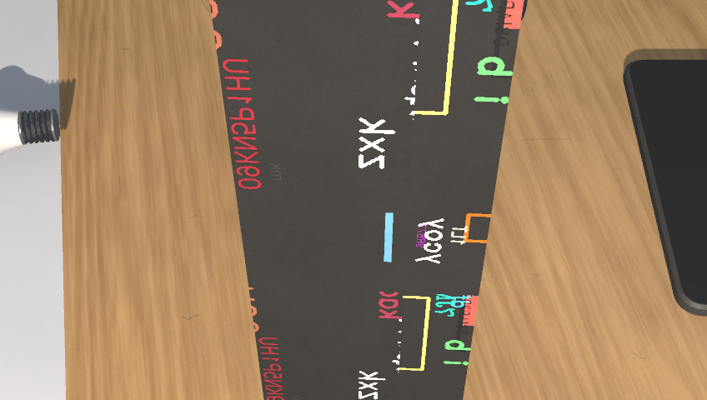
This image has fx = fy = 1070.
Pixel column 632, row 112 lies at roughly 552 mm from the camera.
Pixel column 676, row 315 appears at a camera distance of 477 mm.
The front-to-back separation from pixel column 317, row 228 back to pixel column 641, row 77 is 342 mm.
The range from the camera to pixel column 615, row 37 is 595 mm.
